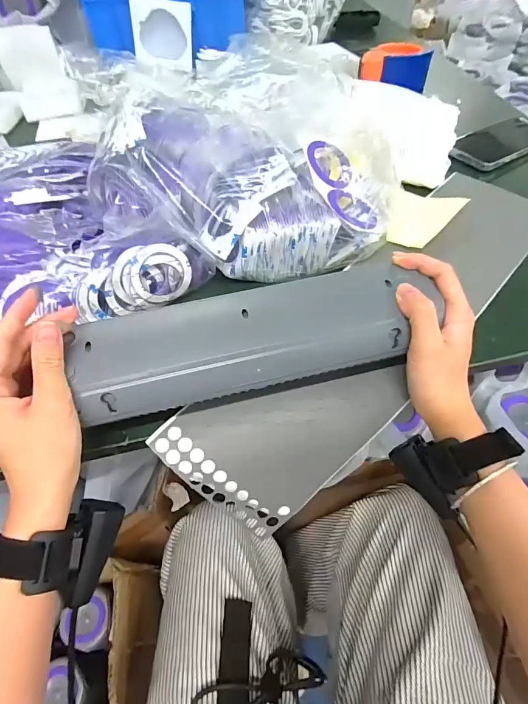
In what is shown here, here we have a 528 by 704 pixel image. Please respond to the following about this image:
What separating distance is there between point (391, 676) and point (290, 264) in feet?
1.452

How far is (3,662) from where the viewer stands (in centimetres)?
21.9

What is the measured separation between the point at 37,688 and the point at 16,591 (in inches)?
2.36

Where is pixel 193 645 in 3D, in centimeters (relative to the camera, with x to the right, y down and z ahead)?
(-7.8, 32.3, 42.8)

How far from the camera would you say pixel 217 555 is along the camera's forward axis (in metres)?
0.497

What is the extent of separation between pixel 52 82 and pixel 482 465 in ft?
2.991

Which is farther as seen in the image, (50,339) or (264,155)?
(264,155)

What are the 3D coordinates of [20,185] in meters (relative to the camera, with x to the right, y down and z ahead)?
(-0.282, -0.194, 0.451)

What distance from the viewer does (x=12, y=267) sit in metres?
0.384

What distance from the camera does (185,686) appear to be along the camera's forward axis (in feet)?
1.299

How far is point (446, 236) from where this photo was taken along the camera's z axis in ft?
1.526

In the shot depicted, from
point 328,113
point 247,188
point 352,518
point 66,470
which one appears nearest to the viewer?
point 66,470

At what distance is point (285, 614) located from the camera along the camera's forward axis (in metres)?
0.534

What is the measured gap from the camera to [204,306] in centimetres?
31.3

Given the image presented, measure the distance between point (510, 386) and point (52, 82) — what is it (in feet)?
2.970

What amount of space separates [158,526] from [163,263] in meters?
0.403

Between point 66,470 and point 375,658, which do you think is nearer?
point 66,470

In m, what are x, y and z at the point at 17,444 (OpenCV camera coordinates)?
(-0.155, 0.058, 0.245)

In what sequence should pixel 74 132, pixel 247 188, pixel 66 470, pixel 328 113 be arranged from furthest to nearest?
pixel 74 132
pixel 328 113
pixel 247 188
pixel 66 470

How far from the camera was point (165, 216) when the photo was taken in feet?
1.256

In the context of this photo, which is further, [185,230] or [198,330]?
[185,230]

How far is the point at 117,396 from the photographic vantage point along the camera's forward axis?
0.280 meters

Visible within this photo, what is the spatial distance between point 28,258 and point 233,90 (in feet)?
1.489
